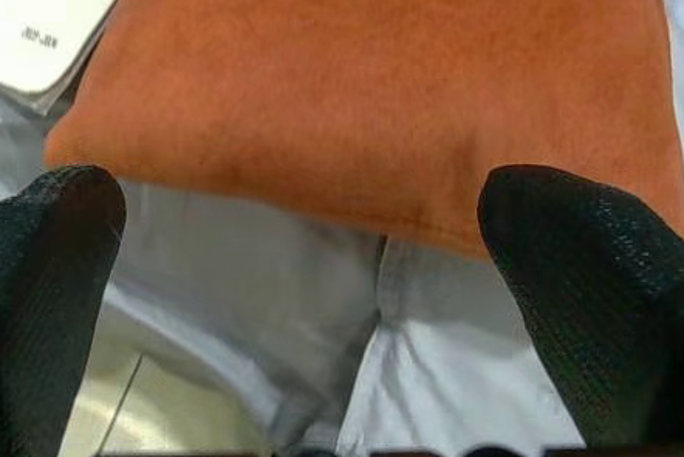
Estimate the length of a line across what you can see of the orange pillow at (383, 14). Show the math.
Actual span ≈ 20.0 cm
Edge pixels: (112, 14), (664, 14)
Apparent span = 664 - 112 = 552 px
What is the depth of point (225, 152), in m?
0.218
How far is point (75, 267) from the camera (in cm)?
8.0
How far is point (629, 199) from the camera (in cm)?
7.8
